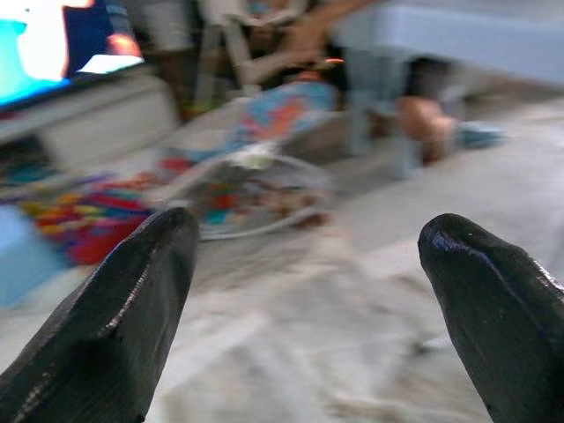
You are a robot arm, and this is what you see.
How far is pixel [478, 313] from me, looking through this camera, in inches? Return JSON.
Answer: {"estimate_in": 3.0}
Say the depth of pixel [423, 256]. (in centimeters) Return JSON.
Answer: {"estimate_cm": 10.2}
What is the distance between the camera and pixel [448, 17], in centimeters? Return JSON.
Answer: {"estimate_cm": 34.9}
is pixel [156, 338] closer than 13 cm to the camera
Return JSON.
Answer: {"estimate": true}
